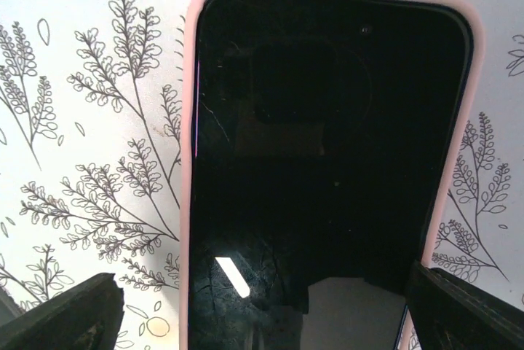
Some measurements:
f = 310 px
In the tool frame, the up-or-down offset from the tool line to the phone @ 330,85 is 57 mm up.
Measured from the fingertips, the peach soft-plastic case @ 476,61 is 89 mm away.
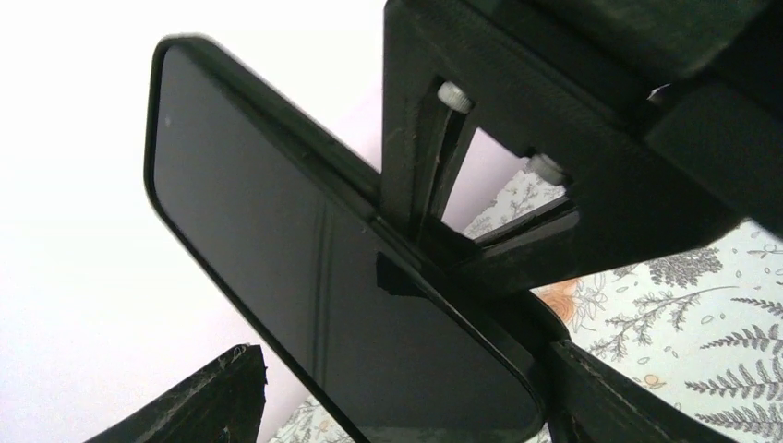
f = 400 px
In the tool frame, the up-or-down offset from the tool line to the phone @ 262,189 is 31 mm up.
